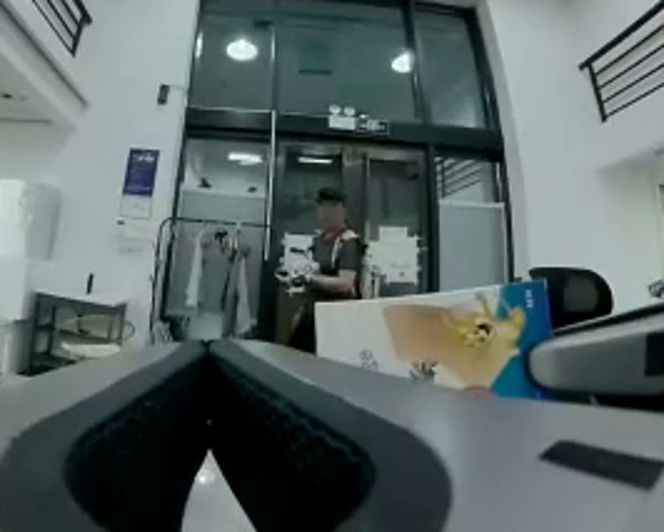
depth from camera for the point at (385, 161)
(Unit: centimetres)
approx. 372.5 centimetres
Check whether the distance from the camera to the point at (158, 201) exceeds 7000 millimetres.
nope
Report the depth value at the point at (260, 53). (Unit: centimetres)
approx. 347.7 centimetres
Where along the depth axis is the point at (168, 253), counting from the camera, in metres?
approx. 3.123 metres
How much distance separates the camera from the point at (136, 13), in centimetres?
approx. 284.4 centimetres
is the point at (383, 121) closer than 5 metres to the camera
yep
